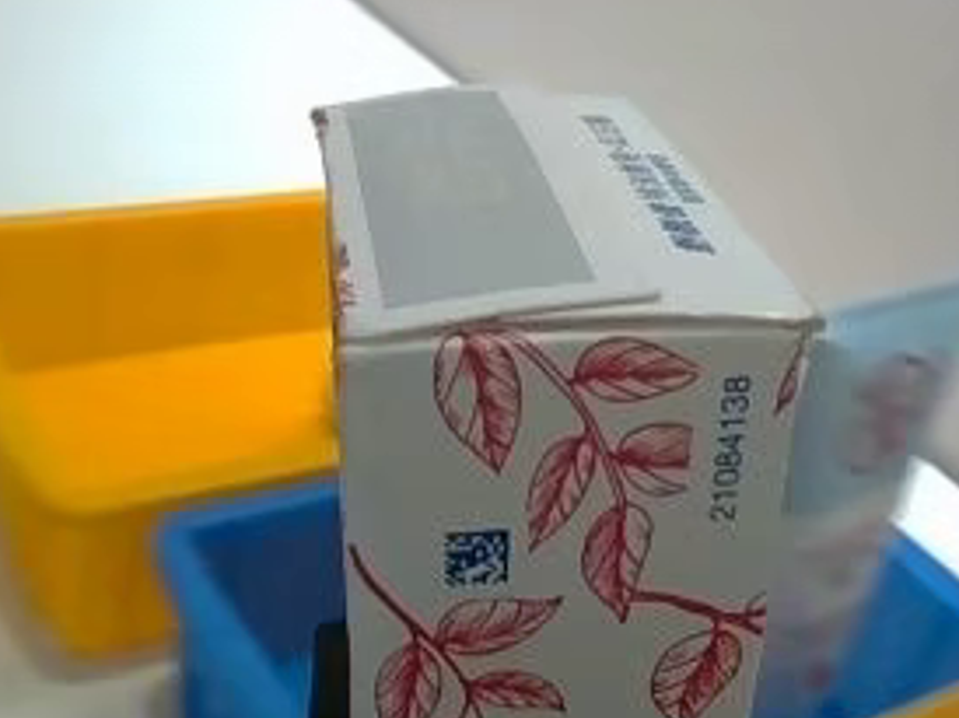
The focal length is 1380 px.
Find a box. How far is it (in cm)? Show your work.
Pixel: (572, 344)
Endpoints: (344, 529), (777, 507)
Size in pixels = √((777 - 344)² + (529 - 507)²) = 434 px
Real size ≈ 3.6 cm
Depth = focal length · real size / size in pixels = 1380 · 3.6 / 434 = 11.4 cm
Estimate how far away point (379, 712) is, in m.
0.12
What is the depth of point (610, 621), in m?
0.12
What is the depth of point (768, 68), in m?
0.66
